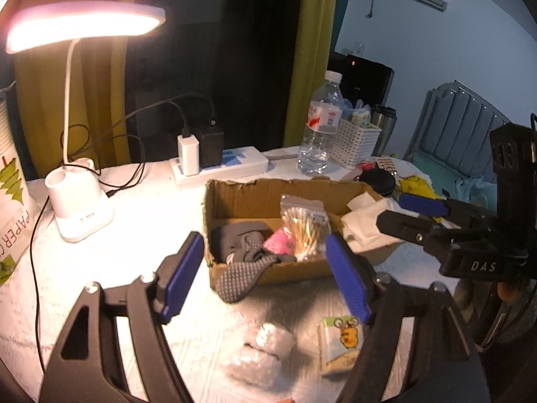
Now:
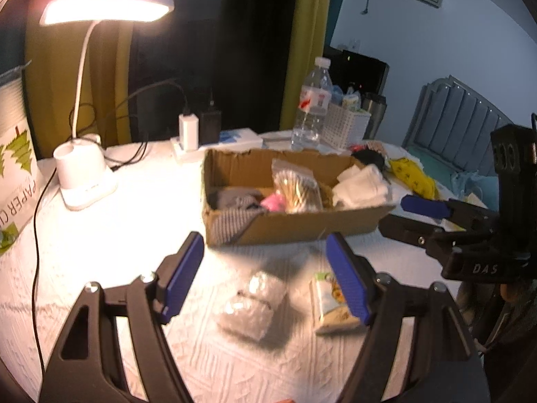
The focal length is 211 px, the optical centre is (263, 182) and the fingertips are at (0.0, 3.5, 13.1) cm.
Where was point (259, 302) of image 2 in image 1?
[268, 355]
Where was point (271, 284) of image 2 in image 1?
[280, 336]
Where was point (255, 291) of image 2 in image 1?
[263, 344]
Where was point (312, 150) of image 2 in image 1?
[323, 178]
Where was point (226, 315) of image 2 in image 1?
[234, 367]
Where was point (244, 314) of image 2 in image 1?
[252, 367]
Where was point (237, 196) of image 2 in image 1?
[242, 235]
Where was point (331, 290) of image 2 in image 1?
[339, 335]
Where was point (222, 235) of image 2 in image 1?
[229, 292]
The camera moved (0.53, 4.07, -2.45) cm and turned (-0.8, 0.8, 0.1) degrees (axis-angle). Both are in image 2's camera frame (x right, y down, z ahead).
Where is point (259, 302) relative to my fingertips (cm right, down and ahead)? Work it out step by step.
Same point in image 1: (268, 355)
Lens distortion: too large to triangulate
Estimated depth ≈ 15.9 cm
Right of the camera ≈ -0.3 cm
Down from the camera ≈ 10.2 cm
Offset = (right, down, depth) - fingertips = (-0.3, 10.2, 15.9) - (0.0, 3.5, 13.1) = (-0.3, 6.7, 2.8) cm
Would the fingertips close on that exact spot? no
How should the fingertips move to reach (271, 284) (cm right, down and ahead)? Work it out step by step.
Same point in image 1: (280, 336)
Lens distortion: too large to triangulate
Estimated depth ≈ 17.3 cm
Right of the camera ≈ 0.8 cm
Down from the camera ≈ 9.1 cm
Offset = (right, down, depth) - fingertips = (0.8, 9.1, 17.3) - (0.0, 3.5, 13.1) = (0.8, 5.6, 4.2) cm
Would the fingertips close on that exact spot? no
